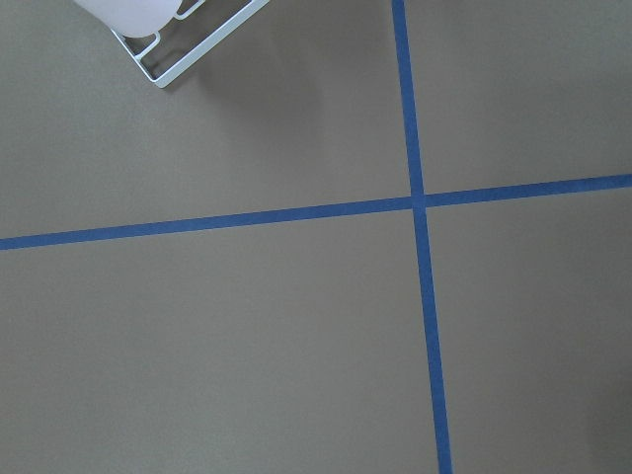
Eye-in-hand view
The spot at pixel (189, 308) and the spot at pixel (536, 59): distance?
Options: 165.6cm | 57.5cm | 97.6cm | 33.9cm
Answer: 33.9cm
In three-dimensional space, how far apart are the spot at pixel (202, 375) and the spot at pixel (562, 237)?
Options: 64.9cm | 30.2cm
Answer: 30.2cm
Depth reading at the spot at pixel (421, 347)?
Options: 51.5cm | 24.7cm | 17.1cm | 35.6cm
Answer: 35.6cm
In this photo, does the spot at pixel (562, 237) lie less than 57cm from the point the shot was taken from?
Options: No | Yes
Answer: Yes
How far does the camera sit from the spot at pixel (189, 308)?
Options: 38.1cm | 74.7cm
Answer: 38.1cm
